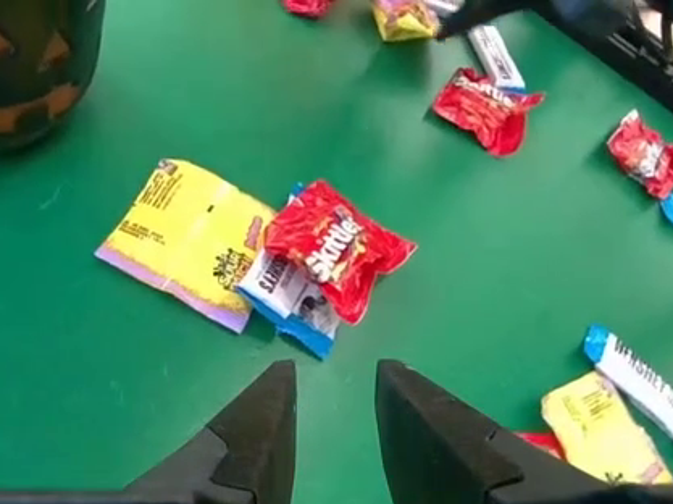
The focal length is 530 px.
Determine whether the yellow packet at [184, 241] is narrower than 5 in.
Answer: Yep.
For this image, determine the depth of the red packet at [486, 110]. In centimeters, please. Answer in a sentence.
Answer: The camera is separated from the red packet at [486, 110] by 40.2 cm.
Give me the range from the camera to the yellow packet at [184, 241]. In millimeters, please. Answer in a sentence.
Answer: In this image, the depth of the yellow packet at [184, 241] is roughly 273 mm.
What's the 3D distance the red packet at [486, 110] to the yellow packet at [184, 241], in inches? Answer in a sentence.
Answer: A straight line from the red packet at [486, 110] to the yellow packet at [184, 241] would be 10.6 in long.
